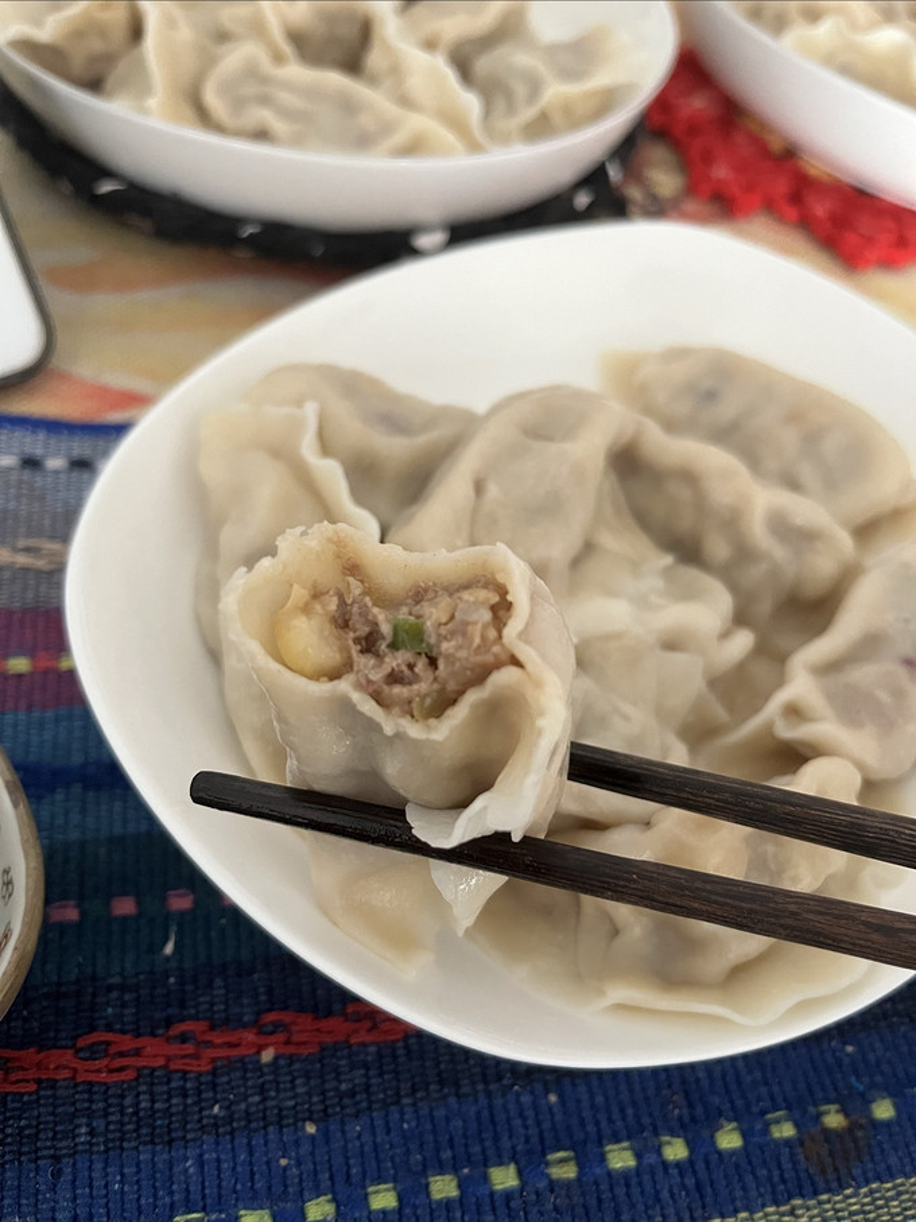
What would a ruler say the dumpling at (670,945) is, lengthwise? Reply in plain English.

Along its longest axis, the dumpling at (670,945) measures 5.9 cm.

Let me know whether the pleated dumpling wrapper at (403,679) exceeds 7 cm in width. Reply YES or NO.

NO.

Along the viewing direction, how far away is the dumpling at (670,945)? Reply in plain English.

Seen from the camera, the dumpling at (670,945) lies at a depth of 23.0 cm.

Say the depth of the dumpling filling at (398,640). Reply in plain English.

Seen from the camera, the dumpling filling at (398,640) lies at a depth of 20.0 cm.

